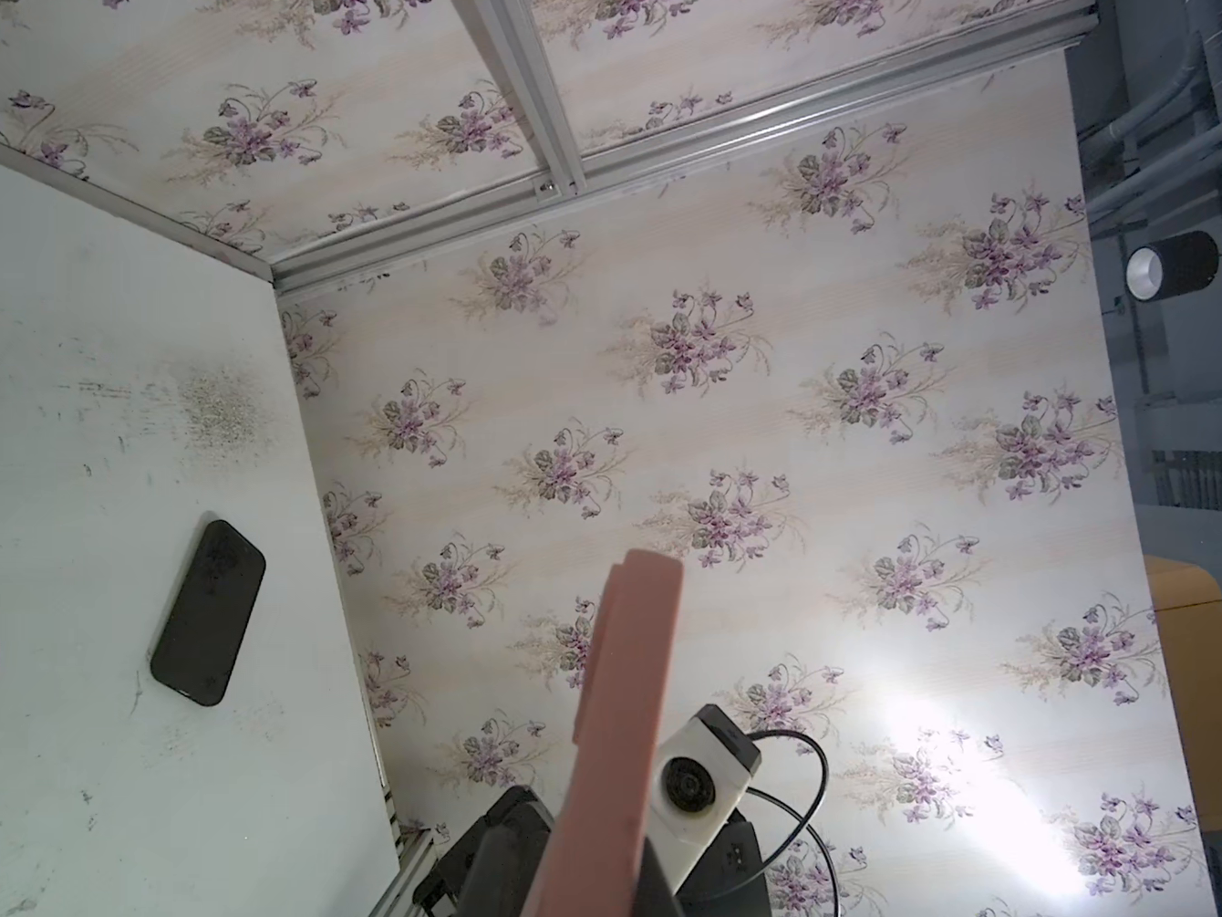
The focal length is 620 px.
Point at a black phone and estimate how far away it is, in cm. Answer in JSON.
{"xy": [192, 661], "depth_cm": 52.6}
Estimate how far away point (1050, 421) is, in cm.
71.5
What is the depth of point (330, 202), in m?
0.71
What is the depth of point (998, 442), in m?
0.73
